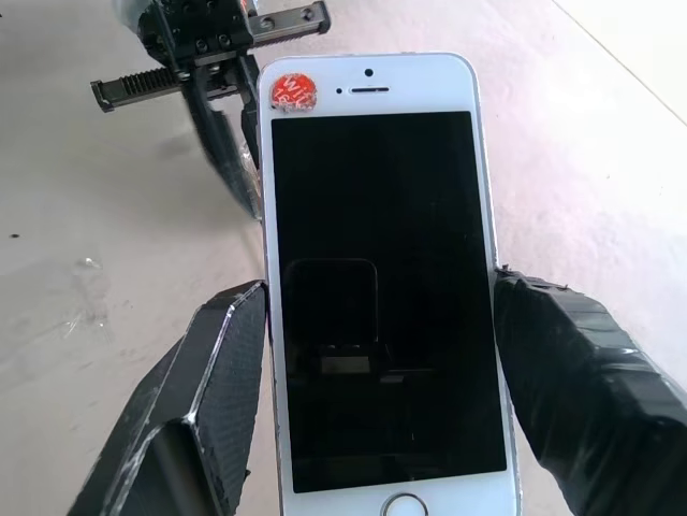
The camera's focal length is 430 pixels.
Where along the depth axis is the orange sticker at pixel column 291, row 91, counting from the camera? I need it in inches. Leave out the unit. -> 4.3
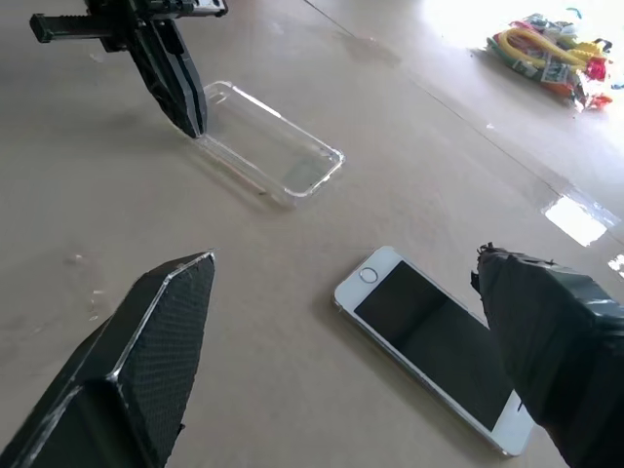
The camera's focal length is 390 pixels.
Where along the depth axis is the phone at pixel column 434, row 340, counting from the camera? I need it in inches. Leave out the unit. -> 7.9
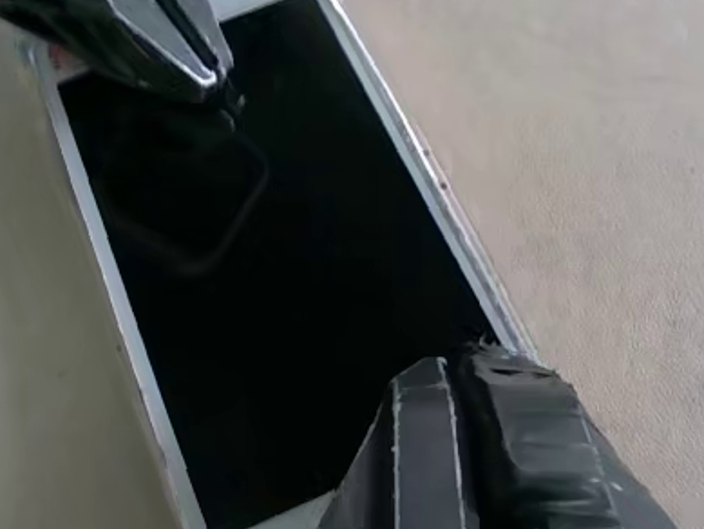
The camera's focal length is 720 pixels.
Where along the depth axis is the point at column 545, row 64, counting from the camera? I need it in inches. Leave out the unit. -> 5.9
